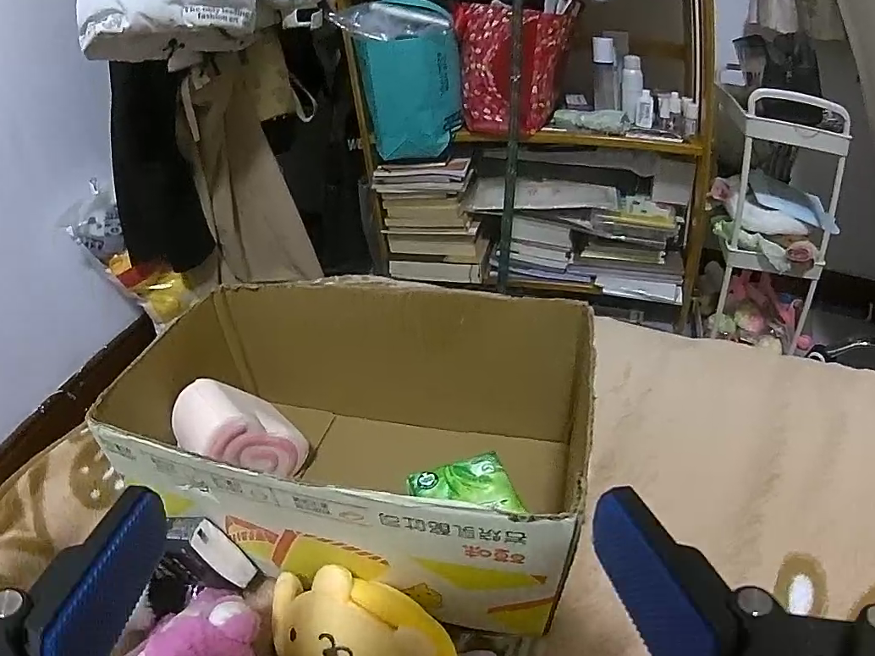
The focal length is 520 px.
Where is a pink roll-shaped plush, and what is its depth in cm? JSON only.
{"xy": [244, 433], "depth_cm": 28.8}
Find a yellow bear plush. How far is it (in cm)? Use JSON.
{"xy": [366, 653], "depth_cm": 18.8}
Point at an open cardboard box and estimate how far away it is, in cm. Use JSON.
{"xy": [366, 518], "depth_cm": 19.4}
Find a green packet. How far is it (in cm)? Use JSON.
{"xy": [468, 484], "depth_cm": 27.1}
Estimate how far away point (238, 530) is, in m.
0.25
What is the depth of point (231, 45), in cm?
84.8
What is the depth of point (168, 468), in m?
0.23
